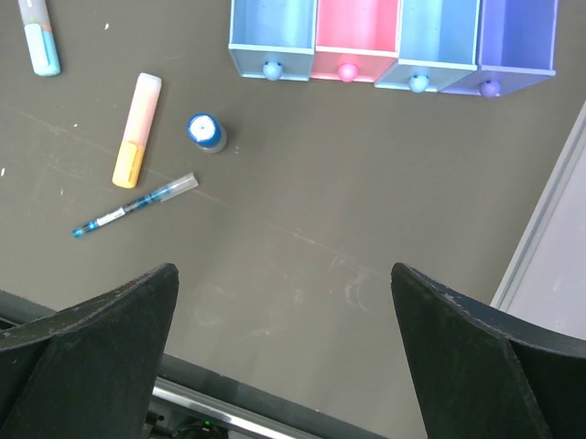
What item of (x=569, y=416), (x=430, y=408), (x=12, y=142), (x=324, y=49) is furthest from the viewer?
(x=12, y=142)

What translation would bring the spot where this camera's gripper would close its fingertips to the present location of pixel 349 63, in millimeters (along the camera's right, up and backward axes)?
(57, 169, -186)

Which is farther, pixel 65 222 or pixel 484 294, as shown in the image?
pixel 484 294

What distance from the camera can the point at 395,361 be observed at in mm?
418

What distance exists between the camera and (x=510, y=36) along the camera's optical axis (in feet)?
1.244

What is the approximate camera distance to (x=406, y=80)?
0.370 metres

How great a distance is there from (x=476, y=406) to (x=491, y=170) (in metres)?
0.388

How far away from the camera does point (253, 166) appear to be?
386mm

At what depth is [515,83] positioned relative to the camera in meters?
0.355

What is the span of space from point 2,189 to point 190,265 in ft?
0.687

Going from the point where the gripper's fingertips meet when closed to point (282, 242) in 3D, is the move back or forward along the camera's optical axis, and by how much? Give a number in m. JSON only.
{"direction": "forward", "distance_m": 0.247}

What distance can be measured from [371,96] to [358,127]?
0.120 ft

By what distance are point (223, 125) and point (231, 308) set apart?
0.199 metres

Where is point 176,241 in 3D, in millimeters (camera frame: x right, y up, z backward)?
(-126, -21, -387)

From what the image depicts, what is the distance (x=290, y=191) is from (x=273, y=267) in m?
0.086

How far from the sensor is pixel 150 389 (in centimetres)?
12.0

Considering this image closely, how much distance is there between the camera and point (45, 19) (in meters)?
0.351

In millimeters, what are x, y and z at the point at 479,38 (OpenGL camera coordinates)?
(169, 166, -321)

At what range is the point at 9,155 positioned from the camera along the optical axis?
367 millimetres

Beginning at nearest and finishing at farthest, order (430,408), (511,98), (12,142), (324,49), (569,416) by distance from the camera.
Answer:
(569,416), (430,408), (324,49), (12,142), (511,98)

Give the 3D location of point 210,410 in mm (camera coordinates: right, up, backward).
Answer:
(-94, -214, -405)

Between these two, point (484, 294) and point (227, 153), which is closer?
point (227, 153)

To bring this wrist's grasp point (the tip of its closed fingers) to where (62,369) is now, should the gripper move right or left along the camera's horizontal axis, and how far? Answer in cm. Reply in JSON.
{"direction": "left", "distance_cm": 4.4}

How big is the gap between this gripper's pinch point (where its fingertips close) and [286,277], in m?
0.254

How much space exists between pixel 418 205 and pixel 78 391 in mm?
381

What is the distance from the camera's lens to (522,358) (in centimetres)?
6.6
